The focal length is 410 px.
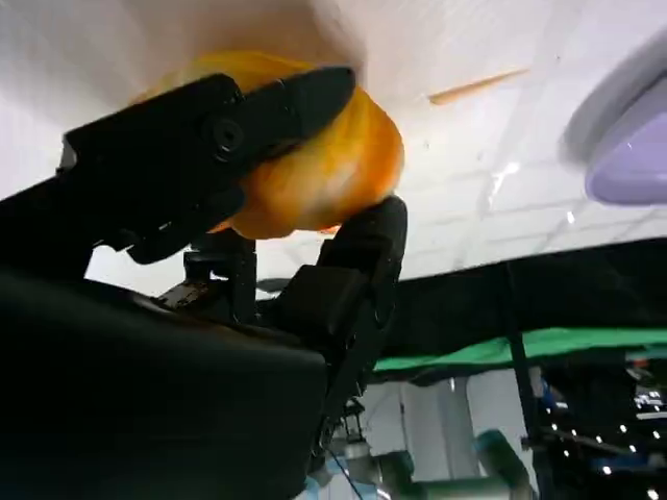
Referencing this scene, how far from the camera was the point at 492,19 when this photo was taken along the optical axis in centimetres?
15.7

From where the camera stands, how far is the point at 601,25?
16.0 cm

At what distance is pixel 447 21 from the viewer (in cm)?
15.7

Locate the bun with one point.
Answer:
[331, 175]

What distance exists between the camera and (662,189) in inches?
10.90

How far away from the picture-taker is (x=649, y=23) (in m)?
0.160
